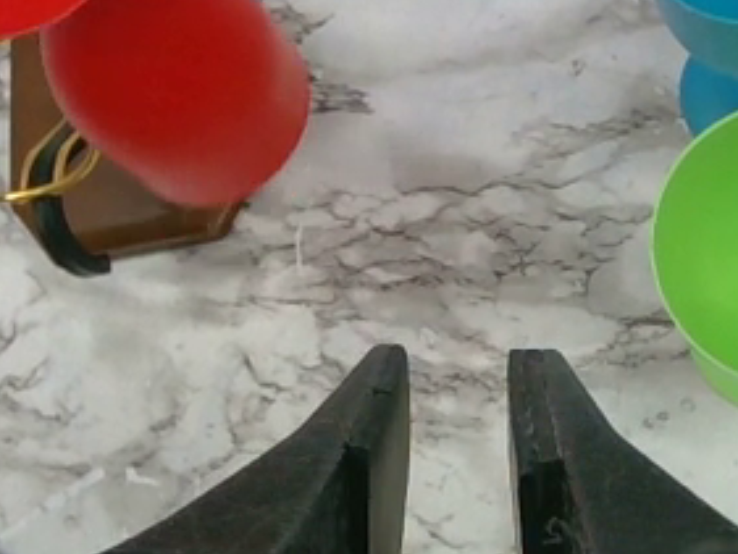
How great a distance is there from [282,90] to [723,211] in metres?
0.15

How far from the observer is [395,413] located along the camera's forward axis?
0.413 feet

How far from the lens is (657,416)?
43.9 centimetres

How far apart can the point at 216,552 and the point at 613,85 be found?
1.401ft

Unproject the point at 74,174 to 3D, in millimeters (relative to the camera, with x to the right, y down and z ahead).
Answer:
(-125, -44, 462)

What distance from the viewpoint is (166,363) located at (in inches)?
20.55

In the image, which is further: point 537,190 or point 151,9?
point 537,190

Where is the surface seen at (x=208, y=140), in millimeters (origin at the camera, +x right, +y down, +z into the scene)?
(-50, -44, 338)

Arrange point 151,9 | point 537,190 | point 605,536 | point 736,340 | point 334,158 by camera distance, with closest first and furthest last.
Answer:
point 605,536
point 151,9
point 736,340
point 537,190
point 334,158

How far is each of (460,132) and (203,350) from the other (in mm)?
163

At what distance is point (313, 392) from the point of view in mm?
494

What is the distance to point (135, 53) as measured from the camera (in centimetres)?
31.8

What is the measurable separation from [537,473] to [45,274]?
49.3cm

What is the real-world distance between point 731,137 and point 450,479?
225 millimetres

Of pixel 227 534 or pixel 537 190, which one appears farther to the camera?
pixel 537 190

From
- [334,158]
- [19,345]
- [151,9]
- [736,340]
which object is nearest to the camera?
[151,9]

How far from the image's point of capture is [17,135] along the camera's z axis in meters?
0.56

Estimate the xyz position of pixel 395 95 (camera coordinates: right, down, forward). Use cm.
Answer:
(1.4, -8.9, 50.9)

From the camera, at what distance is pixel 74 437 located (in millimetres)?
531

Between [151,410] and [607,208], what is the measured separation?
0.24 m

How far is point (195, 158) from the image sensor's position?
13.44 inches

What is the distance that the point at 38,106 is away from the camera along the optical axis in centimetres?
55.7

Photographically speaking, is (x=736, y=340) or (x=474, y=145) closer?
(x=736, y=340)
